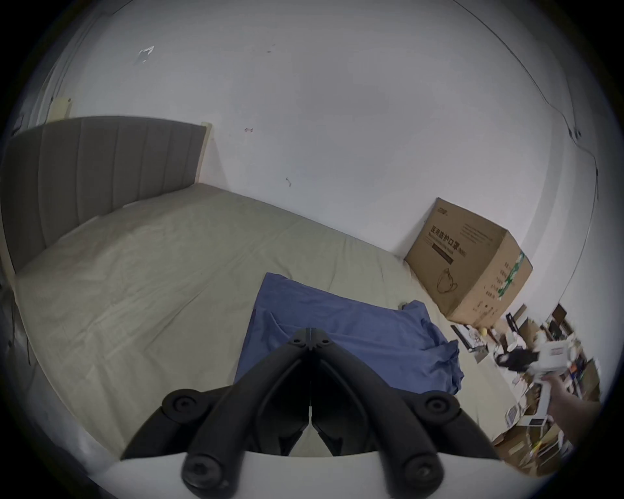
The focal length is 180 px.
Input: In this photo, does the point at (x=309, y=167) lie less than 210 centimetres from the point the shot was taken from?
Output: yes
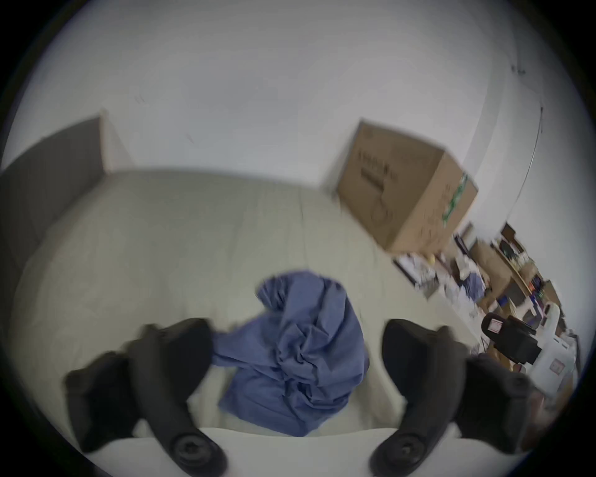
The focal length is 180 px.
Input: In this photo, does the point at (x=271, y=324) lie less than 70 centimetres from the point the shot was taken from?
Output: yes
